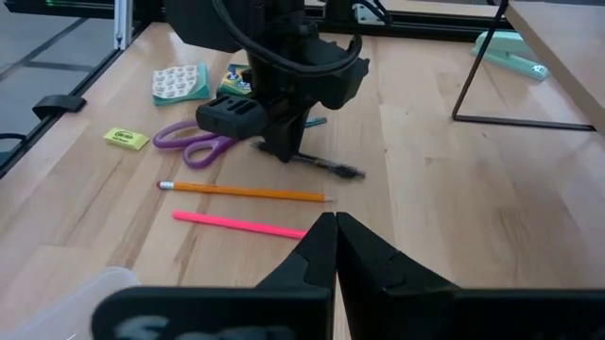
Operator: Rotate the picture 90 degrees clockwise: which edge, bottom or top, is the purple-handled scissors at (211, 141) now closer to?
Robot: Top.
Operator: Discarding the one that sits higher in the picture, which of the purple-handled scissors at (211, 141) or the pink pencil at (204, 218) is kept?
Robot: The pink pencil.
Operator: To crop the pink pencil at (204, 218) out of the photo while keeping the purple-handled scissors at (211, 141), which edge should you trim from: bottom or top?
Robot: Bottom.
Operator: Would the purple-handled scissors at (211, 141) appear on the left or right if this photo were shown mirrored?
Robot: Right.
